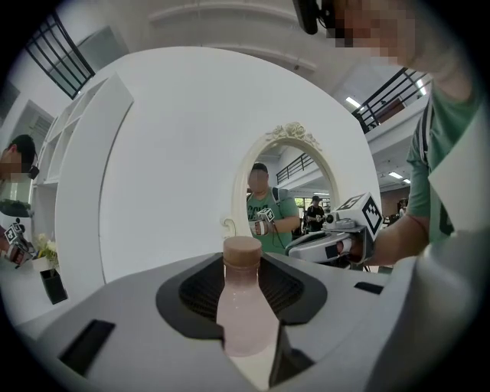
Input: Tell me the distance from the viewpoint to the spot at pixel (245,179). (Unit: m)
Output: 0.423m
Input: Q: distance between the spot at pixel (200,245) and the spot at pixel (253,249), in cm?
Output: 37.2cm
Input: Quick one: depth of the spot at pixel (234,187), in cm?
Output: 42.5cm
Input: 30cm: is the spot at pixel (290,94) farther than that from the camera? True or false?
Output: true
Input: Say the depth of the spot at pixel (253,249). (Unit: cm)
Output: 9.5cm
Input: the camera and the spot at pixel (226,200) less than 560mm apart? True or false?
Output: true
